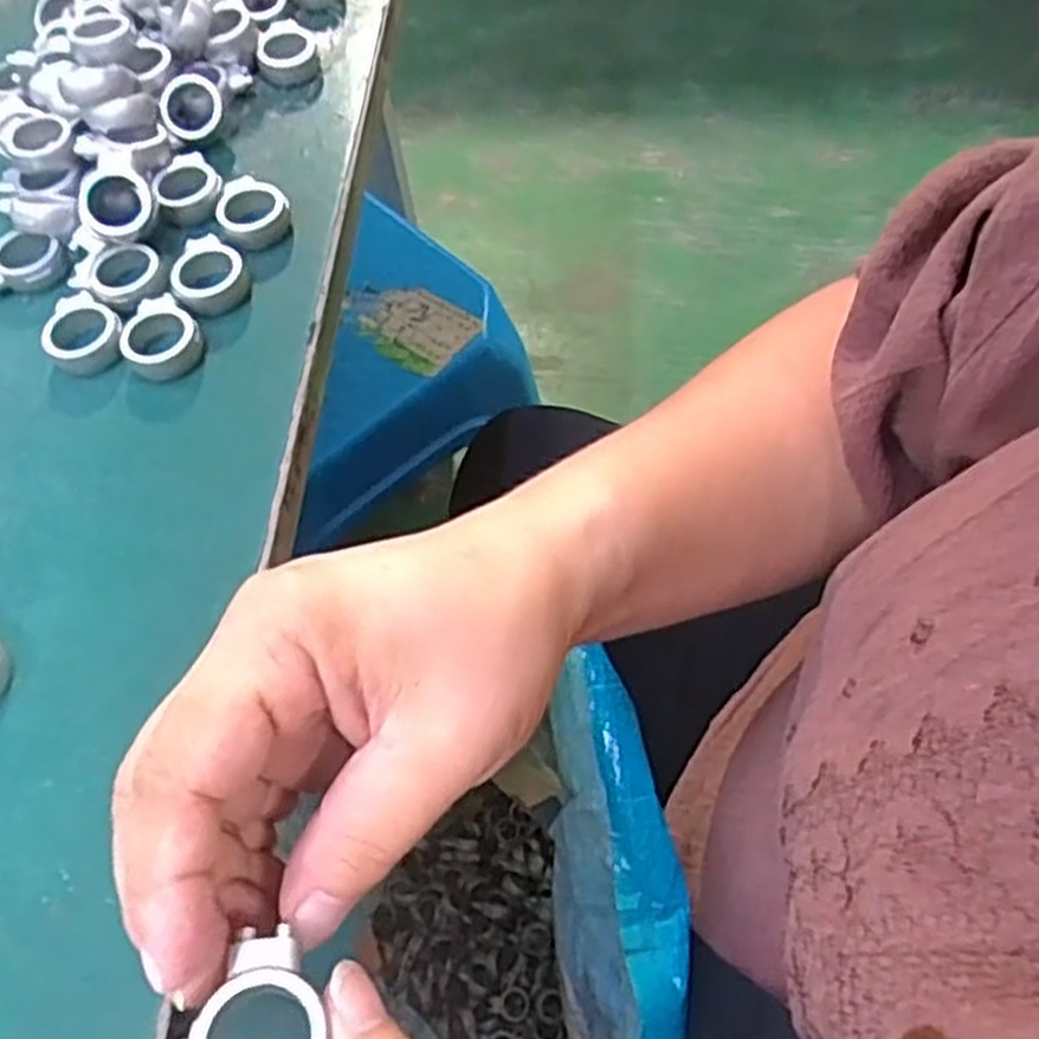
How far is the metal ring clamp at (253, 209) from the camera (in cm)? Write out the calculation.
Edges: (215, 213), (291, 213)
Physical size ≈ 2.9 cm
Apparent size = 291 − 215 = 76 px
Focal length ≈ 920 px
Depth = focal length × physical size ÷ apparent size = 920 × 2.9 ÷ 76 = 35.1 cm
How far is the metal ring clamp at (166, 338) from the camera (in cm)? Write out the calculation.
Edges: (137, 308), (197, 366)
Physical size ≈ 2.9 cm
Apparent size = √((197 − 137)² + (366 − 308)²) = 83 px
Depth = focal length × physical size ÷ apparent size = 920 × 2.9 ÷ 83 = 32.1 cm
